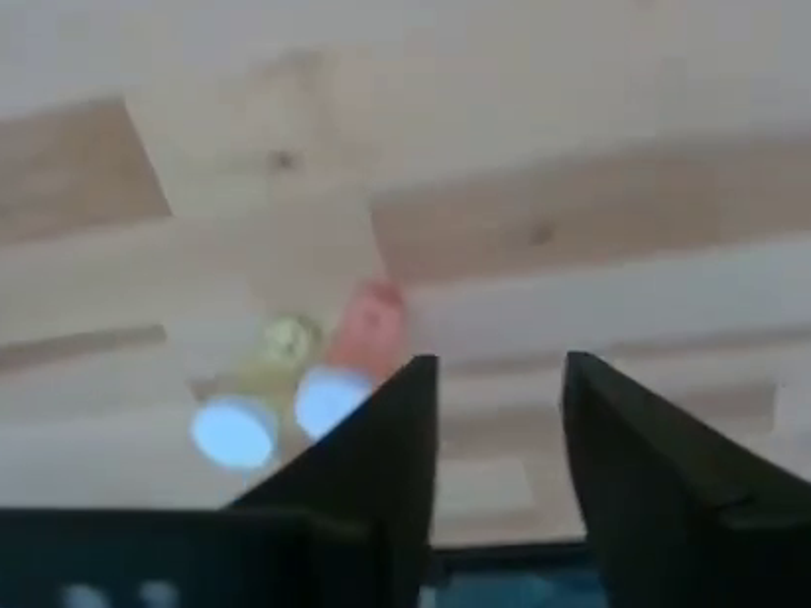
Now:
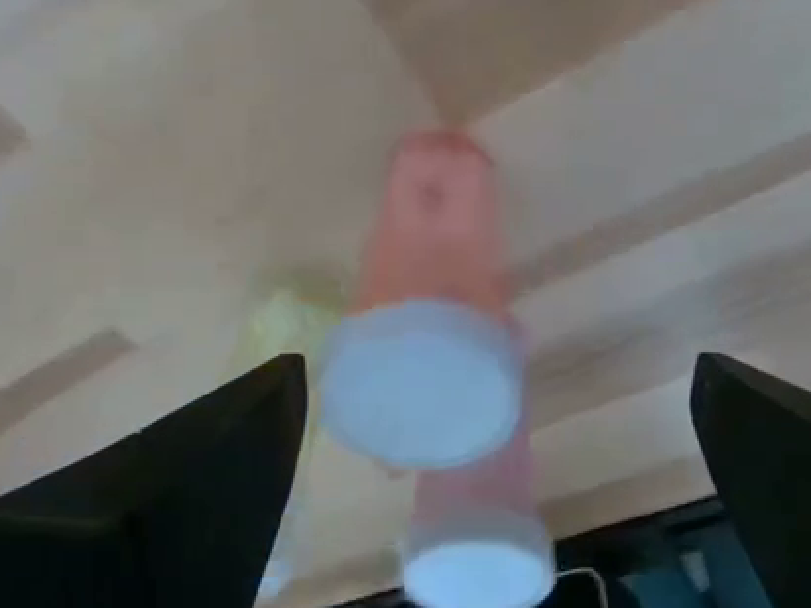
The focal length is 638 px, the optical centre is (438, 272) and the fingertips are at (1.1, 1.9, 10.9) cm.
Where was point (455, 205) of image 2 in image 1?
[384, 329]
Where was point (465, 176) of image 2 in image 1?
[392, 317]
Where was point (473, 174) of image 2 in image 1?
[396, 318]
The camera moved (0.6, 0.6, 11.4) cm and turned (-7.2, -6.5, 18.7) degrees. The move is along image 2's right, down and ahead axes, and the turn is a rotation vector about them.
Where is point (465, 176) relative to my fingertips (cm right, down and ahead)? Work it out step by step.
Same point in image 1: (392, 317)
Lens distortion: small
Corrected for the turn = (392, 317) rotated by (7.2, 6.5, -18.7) degrees = (467, 239)
Disparity in y = 239 − 176 = 63 px
Pixels from centre = 239 − 272 = -33 px
Depth = (focal length × move down − pixels from centre × move ahead) / disparity = (638 × 0.6 − (-33) × 11.4) / 63 = (382.8 − (-376.2)) / 63 = 759 / 63 = 12.0 cm
Right of the camera = (x − centre x) × depth / focal length = (465 − 438) × 12.0 / 638 = 0.5 cm
Down from the camera = (y − centre y) × depth / focal length = (176 − 272) × 12.0 / 638 = -1.8 cm
Offset = (right, down, depth) − fingertips = (0.5, -1.8, 12.0) − (1.1, 1.9, 10.9) = (-0.6, -3.7, 1.1) cm
Between the fingers? no
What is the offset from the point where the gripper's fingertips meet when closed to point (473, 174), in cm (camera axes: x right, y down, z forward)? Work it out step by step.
Same point in image 1: (396, 318)
Lens distortion: small
Corrected for the turn = (396, 318) rotated by (7.2, 6.5, -18.7) degrees = (471, 238)
Disparity in y = 238 − 174 = 64 px
Pixels from centre = 238 − 272 = -34 px
Depth = (focal length × move down − pixels from centre × move ahead) / disparity = (638 × 0.6 − (-34) × 11.4) / 64 = (382.8 − (-387.6)) / 64 = 770.4 / 64 = 12.0 cm
Right of the camera = (x − centre x) × depth / focal length = (473 − 438) × 12.0 / 638 = 0.7 cm
Down from the camera = (y − centre y) × depth / focal length = (174 − 272) × 12.0 / 638 = -1.8 cm
Offset = (right, down, depth) − fingertips = (0.7, -1.8, 12.0) − (1.1, 1.9, 10.9) = (-0.4, -3.7, 1.1) cm
Between the fingers? no
